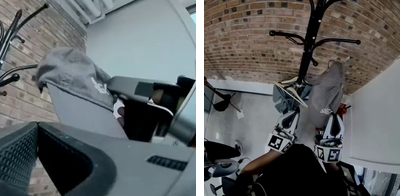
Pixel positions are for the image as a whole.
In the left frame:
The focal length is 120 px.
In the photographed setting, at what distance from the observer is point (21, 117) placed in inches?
25.53

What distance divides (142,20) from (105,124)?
61.91 inches

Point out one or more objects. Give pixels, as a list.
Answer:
- cap (73,74)

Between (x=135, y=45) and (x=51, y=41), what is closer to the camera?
(x=51, y=41)

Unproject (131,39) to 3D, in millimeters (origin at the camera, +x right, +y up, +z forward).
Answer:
(402, 603, 1347)

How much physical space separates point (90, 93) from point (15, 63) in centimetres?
66.5

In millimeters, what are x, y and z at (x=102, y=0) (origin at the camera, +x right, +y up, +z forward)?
(137, 973, 1093)

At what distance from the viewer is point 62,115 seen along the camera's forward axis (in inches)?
5.48

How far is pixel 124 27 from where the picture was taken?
55.83 inches

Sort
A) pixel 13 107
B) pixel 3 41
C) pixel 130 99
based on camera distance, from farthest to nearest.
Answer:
pixel 13 107 → pixel 3 41 → pixel 130 99

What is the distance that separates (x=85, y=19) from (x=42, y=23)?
0.87 metres

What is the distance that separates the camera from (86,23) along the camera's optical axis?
1589 millimetres

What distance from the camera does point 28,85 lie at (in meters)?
0.69

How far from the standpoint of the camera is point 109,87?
20.8 cm

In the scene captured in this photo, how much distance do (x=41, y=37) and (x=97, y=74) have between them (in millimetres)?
859

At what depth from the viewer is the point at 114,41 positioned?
1419 mm

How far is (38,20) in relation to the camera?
0.79 metres

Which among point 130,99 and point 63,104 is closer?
point 63,104
